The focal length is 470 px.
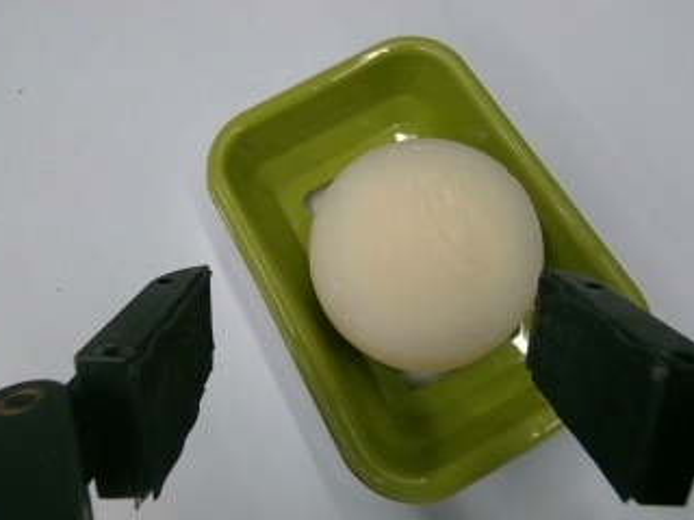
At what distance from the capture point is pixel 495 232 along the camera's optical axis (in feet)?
0.411

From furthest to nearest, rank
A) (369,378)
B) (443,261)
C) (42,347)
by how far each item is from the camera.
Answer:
(42,347)
(369,378)
(443,261)

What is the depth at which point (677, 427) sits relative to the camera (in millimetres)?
66

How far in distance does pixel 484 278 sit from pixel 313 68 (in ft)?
0.408

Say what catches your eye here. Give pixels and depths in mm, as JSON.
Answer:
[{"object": "green dish", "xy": [267, 163], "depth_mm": 168}, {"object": "round soap bar", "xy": [428, 252], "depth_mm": 125}]

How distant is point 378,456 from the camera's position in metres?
0.126

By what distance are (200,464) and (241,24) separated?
18.1cm

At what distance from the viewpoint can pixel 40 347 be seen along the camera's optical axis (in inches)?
6.75

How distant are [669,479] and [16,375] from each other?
196 millimetres

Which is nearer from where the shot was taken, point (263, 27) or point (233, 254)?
point (233, 254)

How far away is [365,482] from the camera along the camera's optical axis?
125 mm

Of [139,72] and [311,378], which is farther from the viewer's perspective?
[139,72]

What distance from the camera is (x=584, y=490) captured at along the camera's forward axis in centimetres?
15.1

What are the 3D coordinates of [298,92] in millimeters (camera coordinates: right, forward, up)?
(-16, 156, 56)

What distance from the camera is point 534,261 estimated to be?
12.7 centimetres

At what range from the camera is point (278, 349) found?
16.7 centimetres

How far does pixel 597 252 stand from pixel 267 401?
11.3 cm

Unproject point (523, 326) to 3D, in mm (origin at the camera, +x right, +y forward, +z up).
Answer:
(58, 157, -22)
